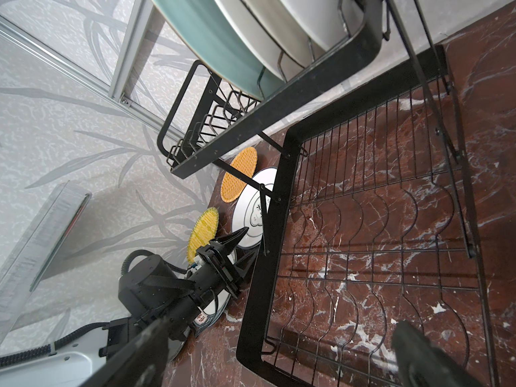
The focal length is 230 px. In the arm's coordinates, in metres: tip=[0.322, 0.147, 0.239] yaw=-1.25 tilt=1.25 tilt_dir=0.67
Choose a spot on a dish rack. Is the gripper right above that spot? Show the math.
Dish rack: at (369, 259)
Where the gripper would land: (443, 361)
Offset right in the image: about -0.050 m
Offset up in the image: about 0.115 m
Image right, in the arm's axes = (cos(yaw), sin(yaw)) = (cos(-1.25), sin(-1.25)) = (0.315, -0.949)
Image up, in the arm's axes = (-sin(yaw), cos(yaw)) = (0.949, 0.315)
Move = offset right * image right + offset up * image up = -0.050 * (0.315, -0.949) + 0.115 * (0.949, 0.315) = (0.093, 0.084) m
Goal = tip + move = (0.322, 0.147) + (0.093, 0.084) = (0.415, 0.231) m
Length of the move = sqrt(0.093^2 + 0.084^2) = 0.125 m
Lined up (within 0.02 m)? 0.125 >= 0.02, so no
